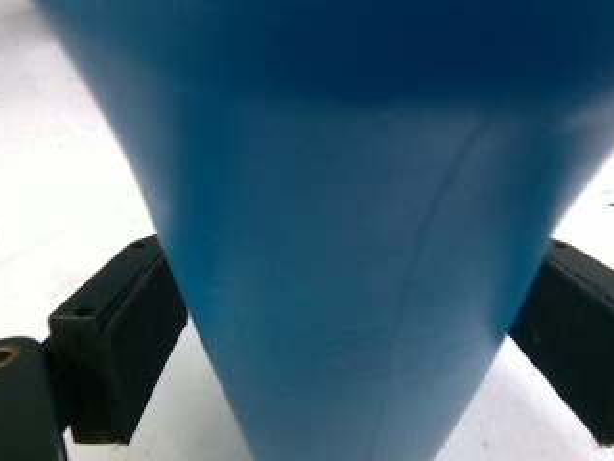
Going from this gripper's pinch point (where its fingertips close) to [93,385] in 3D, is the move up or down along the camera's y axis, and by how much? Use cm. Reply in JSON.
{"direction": "down", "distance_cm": 2.0}

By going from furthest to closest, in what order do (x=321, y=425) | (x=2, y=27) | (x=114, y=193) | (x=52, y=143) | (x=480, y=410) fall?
(x=2, y=27) → (x=52, y=143) → (x=114, y=193) → (x=480, y=410) → (x=321, y=425)

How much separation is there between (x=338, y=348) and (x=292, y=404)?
21mm

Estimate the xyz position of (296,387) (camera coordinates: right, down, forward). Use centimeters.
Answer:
(-0.2, 3.0, 8.0)

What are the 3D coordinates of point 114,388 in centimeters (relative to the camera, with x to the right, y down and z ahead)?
(-3.3, 2.7, 7.1)

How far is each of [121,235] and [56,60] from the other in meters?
0.212

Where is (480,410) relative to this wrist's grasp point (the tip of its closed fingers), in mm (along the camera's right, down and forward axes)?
(55, 58, 38)

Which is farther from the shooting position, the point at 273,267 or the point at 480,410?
the point at 480,410

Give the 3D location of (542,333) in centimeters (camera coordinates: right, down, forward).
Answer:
(5.1, 2.2, 9.1)

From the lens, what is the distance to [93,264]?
0.198m

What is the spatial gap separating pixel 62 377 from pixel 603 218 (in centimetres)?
23.7

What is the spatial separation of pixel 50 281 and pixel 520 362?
0.675 feet

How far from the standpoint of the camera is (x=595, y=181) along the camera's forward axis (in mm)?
225

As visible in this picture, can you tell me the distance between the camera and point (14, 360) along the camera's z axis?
0.066 meters

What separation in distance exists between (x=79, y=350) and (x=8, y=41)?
404 millimetres

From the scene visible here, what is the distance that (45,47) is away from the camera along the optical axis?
34.6 centimetres

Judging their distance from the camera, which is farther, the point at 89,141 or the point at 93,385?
the point at 89,141

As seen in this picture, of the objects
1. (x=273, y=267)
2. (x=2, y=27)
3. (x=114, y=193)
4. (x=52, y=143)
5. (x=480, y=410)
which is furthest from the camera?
(x=2, y=27)

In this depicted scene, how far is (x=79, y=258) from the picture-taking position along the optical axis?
0.200 metres

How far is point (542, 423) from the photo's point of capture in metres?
0.147

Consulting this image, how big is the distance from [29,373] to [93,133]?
0.788ft

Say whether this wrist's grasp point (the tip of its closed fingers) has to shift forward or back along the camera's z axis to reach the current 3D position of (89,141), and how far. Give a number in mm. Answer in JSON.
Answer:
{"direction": "forward", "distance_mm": 147}

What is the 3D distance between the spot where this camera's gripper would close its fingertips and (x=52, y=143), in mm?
231

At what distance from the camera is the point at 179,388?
15.8cm

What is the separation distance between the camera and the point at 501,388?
155 millimetres

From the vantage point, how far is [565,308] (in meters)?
0.084

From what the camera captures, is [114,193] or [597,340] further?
[114,193]
